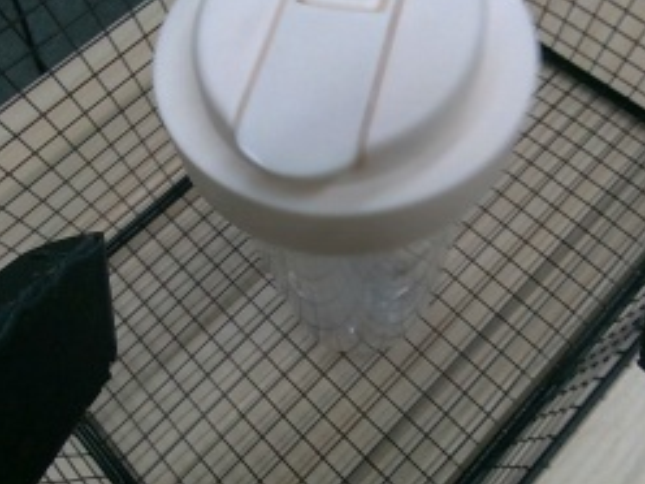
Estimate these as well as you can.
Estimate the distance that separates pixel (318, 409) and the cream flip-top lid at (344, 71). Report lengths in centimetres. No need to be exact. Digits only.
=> 20
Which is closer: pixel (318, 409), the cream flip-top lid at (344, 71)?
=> cream flip-top lid at (344, 71)
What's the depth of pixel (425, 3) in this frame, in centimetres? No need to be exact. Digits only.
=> 11
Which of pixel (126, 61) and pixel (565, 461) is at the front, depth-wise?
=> pixel (565, 461)
